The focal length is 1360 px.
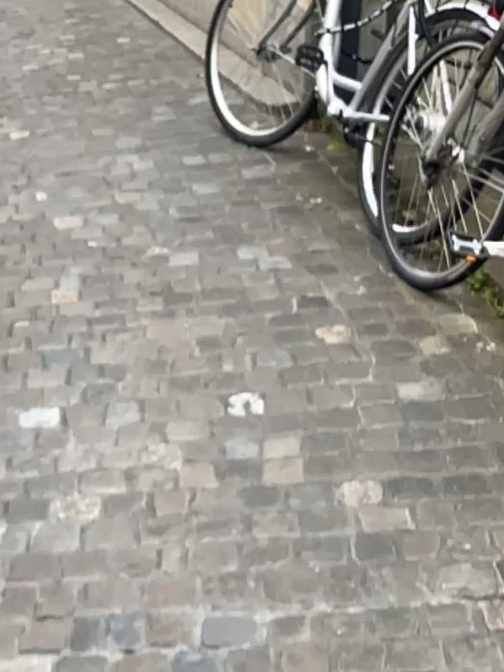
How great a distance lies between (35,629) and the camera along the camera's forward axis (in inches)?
92.2

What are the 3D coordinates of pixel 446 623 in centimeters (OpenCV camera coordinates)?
(33, 49, 233)

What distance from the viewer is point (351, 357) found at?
332 cm

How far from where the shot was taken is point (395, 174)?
4.36 m

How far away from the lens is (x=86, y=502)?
8.93 ft

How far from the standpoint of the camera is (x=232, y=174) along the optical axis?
469 cm

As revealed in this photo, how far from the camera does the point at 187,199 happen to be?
176 inches

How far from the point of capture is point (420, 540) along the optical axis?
8.43 ft

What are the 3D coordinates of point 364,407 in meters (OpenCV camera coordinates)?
(0.25, 0.16, 3.07)

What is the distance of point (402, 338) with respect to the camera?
135 inches

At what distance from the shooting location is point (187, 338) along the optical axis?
3.44 m
